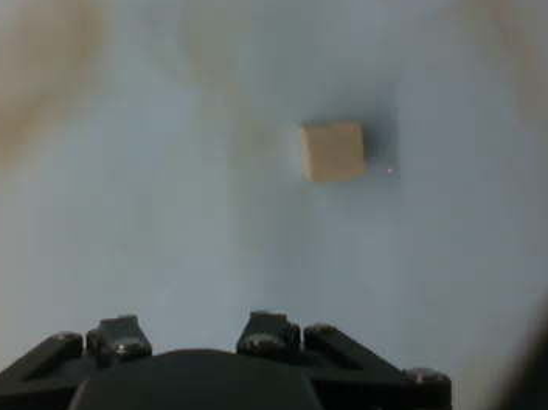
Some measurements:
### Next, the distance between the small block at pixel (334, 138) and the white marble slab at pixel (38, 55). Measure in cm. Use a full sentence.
The 3D distance between the small block at pixel (334, 138) and the white marble slab at pixel (38, 55) comes to 17.7 cm.

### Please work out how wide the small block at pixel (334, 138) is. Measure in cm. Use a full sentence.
The estimated width of the small block at pixel (334, 138) is 3.2 cm.

